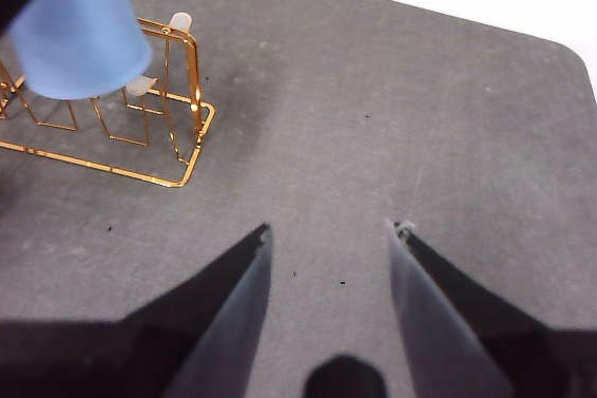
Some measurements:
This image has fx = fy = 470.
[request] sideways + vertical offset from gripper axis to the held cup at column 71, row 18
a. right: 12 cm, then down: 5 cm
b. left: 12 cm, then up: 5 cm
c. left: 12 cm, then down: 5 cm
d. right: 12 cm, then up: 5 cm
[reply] b
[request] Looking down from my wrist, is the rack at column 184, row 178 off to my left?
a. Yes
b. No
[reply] a
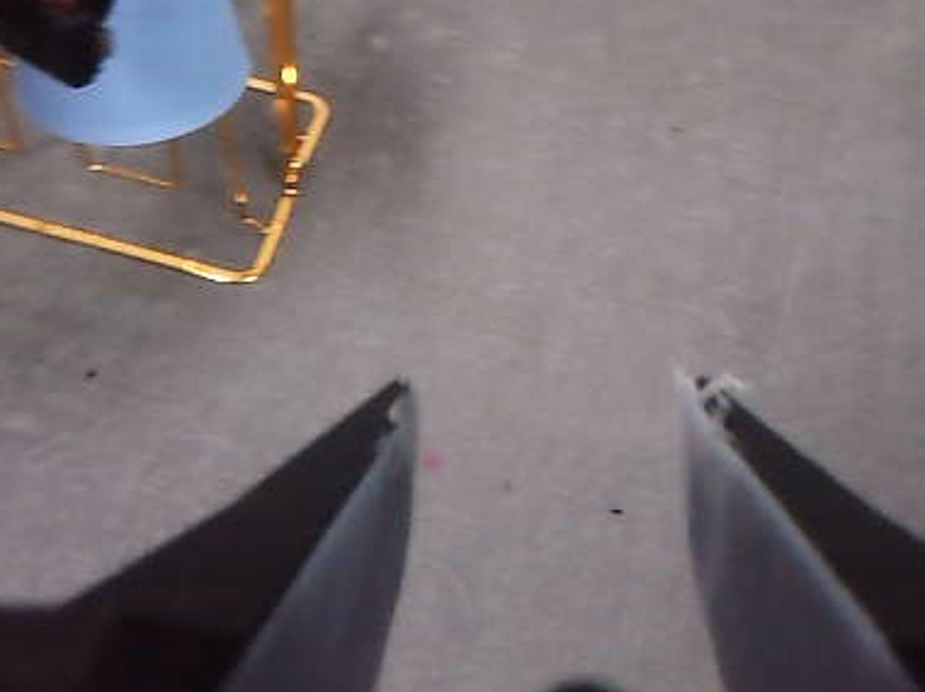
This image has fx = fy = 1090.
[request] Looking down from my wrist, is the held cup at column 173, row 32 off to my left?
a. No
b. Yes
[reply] b
